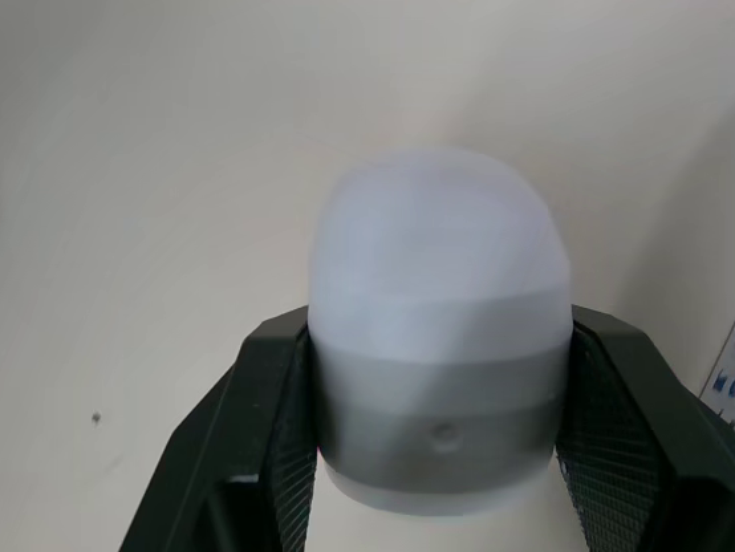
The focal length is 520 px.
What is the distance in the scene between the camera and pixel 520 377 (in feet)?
0.239

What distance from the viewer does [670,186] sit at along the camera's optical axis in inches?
4.11

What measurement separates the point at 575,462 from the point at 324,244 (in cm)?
5.0

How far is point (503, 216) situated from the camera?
0.250ft

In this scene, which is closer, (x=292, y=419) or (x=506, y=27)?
(x=292, y=419)

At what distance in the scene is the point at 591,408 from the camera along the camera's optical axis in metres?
0.071

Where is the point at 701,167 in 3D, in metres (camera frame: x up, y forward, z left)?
(0.023, 0.106, -0.070)

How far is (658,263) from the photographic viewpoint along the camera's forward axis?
0.096 metres

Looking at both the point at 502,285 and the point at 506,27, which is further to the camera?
the point at 506,27

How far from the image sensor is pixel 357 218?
0.256 feet

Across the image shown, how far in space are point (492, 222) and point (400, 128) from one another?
0.161ft

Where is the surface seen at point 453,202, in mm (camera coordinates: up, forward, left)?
(11, 77, -13)

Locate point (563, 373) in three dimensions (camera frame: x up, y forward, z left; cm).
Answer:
(-1.5, 7.8, -3.0)

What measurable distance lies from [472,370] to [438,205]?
0.025 m

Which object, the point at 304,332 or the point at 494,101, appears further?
the point at 494,101

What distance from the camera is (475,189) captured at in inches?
3.14

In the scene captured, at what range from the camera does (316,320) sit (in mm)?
78

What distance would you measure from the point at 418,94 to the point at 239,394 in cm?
8.2

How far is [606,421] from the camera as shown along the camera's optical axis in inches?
2.62
